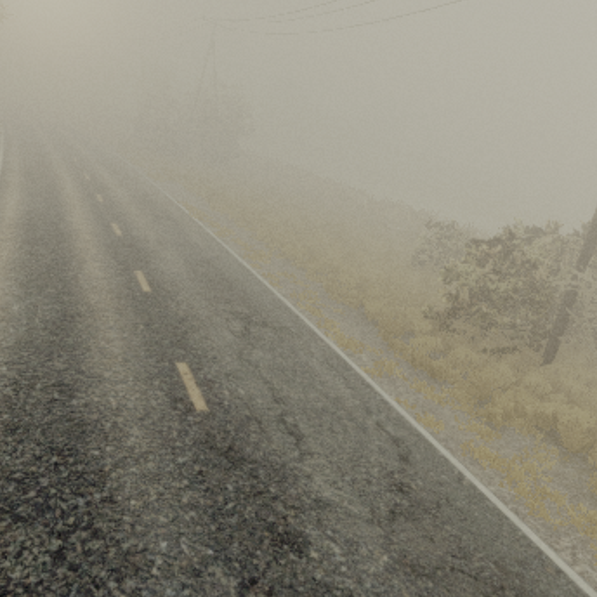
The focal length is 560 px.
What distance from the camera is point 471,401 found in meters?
11.3

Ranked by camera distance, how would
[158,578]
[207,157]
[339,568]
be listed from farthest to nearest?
[207,157]
[339,568]
[158,578]

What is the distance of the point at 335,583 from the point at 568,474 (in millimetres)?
5520

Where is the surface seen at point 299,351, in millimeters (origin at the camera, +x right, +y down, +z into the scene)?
(20, 995, 11317)

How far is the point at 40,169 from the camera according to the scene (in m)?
25.1

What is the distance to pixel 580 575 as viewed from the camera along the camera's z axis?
712 cm

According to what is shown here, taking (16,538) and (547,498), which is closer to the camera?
(16,538)

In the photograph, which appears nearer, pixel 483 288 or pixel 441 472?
pixel 441 472

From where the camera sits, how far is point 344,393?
999 centimetres

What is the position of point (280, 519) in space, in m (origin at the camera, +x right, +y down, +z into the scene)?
(-0.20, 2.38, 6.44)

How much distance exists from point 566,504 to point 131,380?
22.1ft

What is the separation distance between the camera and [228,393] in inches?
350

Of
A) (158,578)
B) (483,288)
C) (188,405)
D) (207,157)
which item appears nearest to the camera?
(158,578)

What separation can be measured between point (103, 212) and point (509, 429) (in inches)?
577

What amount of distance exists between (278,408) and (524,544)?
3711 millimetres

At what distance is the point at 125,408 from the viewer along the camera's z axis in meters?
7.84

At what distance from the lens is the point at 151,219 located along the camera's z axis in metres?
19.9

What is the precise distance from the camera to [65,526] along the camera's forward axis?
570cm

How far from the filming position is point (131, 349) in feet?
31.4

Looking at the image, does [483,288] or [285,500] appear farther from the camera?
[483,288]
